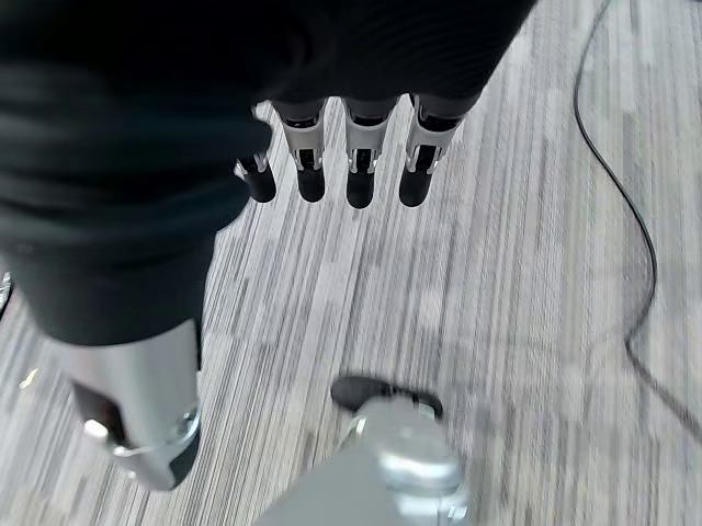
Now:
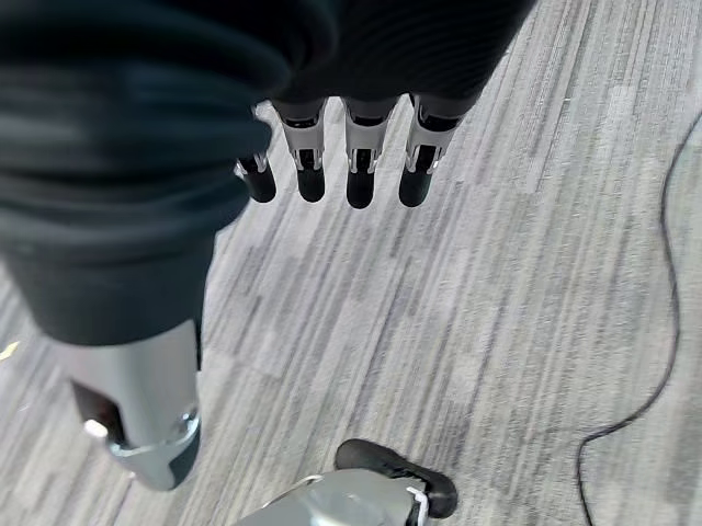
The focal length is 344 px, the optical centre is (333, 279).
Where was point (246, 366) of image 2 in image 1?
[244, 341]
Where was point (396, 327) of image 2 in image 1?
[367, 276]
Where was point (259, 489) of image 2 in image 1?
[271, 445]
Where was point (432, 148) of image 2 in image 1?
on the gripper
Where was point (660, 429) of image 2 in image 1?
[602, 307]
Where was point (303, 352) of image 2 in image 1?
[291, 316]
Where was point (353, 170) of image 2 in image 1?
on the gripper
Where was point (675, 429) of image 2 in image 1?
[614, 304]
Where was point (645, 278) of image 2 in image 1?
[566, 187]
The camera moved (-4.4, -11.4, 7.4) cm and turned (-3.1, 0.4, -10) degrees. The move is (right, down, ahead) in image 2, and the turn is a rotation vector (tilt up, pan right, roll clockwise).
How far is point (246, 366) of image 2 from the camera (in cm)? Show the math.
Same point in image 1: (244, 341)
Lens distortion: small
Without the rotation = (244, 341) rotated by (3.1, -0.4, 10) degrees = (234, 306)
Shift in y = 306 − 366 = -60 px
Pixels from centre = 306 − 279 = 27 px
Depth = (focal length × move down − pixels from centre × move ahead) ÷ shift = (344 × (-11.4) − 27 × 7.4) ÷ (-60) = (-3921.6 − 199.8) ÷ (-60) = -4121.4 ÷ (-60) = 68.7 cm
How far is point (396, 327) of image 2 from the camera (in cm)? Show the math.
Same point in image 1: (367, 276)
Lens distortion: small
Without the rotation = (367, 276) rotated by (3.1, -0.4, 10) degrees = (366, 263)
Shift in y = 263 − 327 = -64 px
Pixels from centre = 263 − 279 = -16 px
Depth = (focal length × move down − pixels from centre × move ahead) ÷ shift = (344 × (-11.4) − (-16) × 7.4) ÷ (-64) = (-3921.6 − (-118.4)) ÷ (-64) = -3803.2 ÷ (-64) = 59.4 cm
